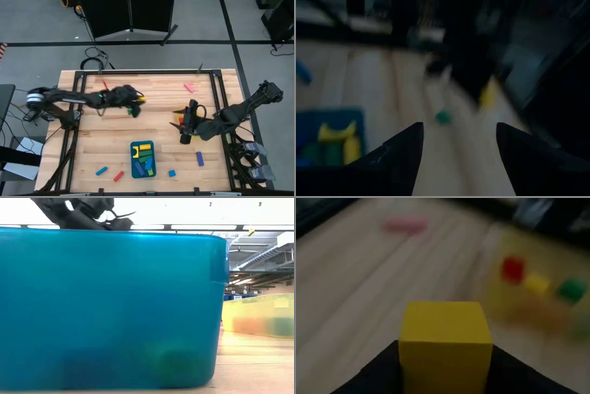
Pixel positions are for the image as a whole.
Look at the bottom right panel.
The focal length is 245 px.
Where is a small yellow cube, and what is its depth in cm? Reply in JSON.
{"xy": [445, 353], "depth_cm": 8.1}
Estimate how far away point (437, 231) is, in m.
0.447
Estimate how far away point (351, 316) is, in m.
0.303
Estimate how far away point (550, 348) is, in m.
0.324
